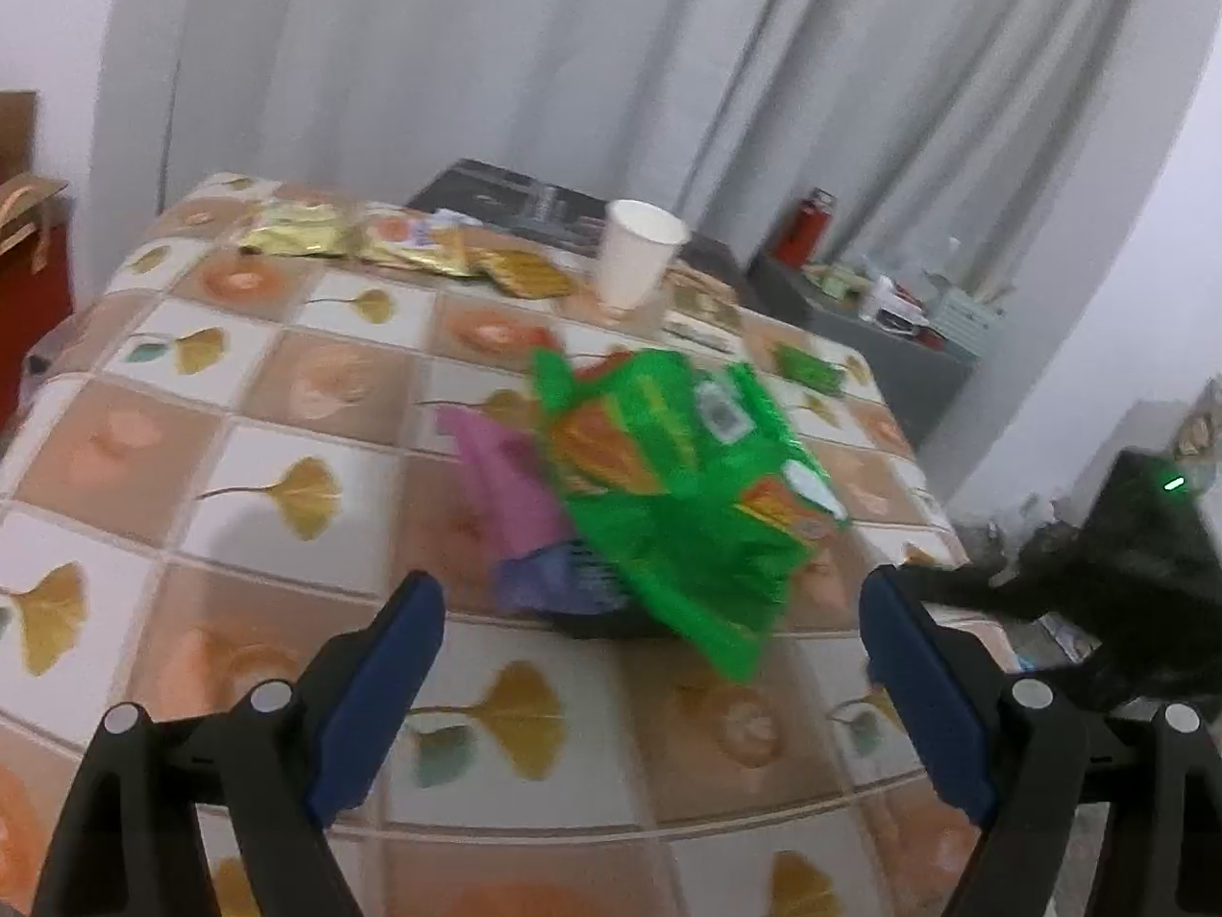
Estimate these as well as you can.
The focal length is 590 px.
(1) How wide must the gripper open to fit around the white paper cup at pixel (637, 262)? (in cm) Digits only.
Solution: 6.7
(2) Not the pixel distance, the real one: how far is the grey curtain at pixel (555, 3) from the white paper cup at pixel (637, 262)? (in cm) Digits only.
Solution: 83.7
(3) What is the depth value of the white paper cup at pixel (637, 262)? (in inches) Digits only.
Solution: 20.2
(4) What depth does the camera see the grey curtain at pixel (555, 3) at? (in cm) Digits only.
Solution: 94.7
